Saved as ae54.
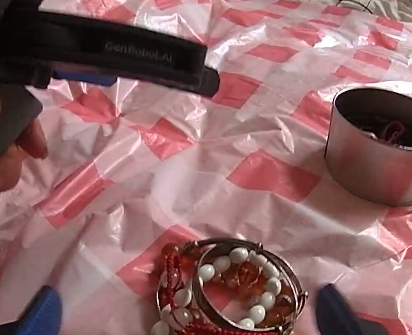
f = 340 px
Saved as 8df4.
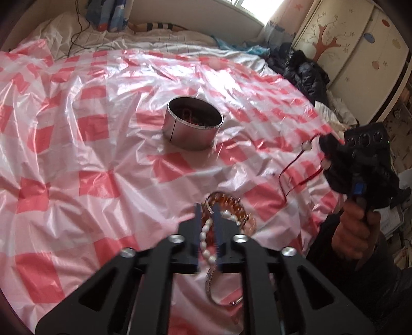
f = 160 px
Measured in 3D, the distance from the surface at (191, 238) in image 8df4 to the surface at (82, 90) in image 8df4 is 358 millimetres.
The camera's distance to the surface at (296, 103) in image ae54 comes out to 327 millimetres.
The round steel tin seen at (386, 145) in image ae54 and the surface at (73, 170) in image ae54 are 229 millimetres apart.
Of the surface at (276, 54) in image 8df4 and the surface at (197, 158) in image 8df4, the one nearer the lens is the surface at (197, 158) in image 8df4.
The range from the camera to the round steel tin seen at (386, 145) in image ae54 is 204 millimetres.
